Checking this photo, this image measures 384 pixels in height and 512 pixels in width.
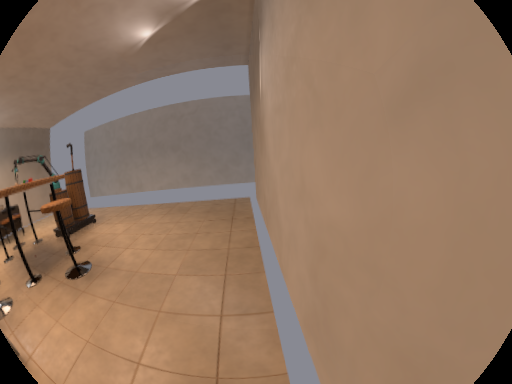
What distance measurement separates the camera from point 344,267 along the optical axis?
1.183 feet

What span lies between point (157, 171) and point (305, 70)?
5.688 meters

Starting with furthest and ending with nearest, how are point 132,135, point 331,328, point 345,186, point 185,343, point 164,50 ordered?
1. point 132,135
2. point 164,50
3. point 185,343
4. point 331,328
5. point 345,186

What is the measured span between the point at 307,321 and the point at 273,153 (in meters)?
1.048

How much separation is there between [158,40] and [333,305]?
125.50 inches

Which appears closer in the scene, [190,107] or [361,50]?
[361,50]

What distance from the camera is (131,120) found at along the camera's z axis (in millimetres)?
4574

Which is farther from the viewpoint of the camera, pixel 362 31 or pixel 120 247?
pixel 120 247

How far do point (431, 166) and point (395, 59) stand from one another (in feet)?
0.526

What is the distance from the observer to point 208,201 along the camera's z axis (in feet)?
11.152

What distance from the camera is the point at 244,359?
0.533 meters

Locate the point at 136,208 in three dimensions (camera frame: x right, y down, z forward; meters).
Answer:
(-2.549, 0.352, 3.117)

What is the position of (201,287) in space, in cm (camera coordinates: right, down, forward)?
(-38.0, 66.6, 105.4)

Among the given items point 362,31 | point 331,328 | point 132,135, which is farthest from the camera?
point 132,135

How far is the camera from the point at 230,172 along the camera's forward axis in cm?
525.8

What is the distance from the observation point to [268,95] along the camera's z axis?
1161mm

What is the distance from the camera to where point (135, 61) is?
1850 mm

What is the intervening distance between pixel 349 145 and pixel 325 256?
0.328 m

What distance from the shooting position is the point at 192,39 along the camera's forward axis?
1.755 metres

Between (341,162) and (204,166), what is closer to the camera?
(341,162)

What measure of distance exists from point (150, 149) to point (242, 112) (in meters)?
3.197

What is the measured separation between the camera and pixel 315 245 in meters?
0.553

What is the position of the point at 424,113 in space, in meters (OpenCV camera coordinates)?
(0.209, -0.097, 0.128)
